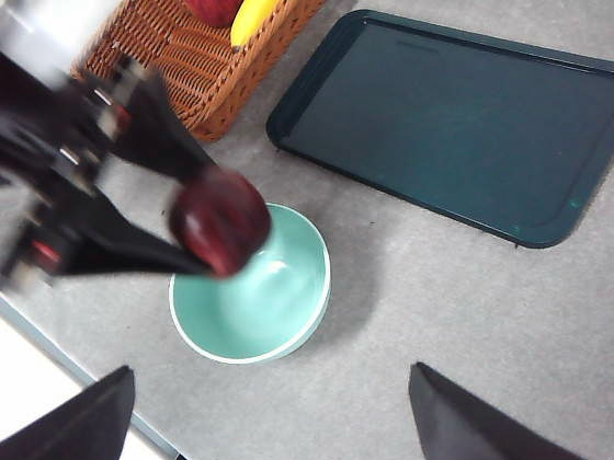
Versus the dark green tray at (486, 130), is the bowl at (254, 317) further right or further left in the image?
left

To line up with the brown wicker basket at (203, 101), does the gripper go right or left?
left

In the picture, does the path from the dark green tray at (486, 130) to the bowl at (254, 317) go down or up?
down

Should the gripper go down or up in the frame to narrow its gap to the brown wicker basket at (203, 101)?
up

Picture the gripper moving 50cm forward the way it points: would its fingertips end up short of the bowl at (254, 317)?
no

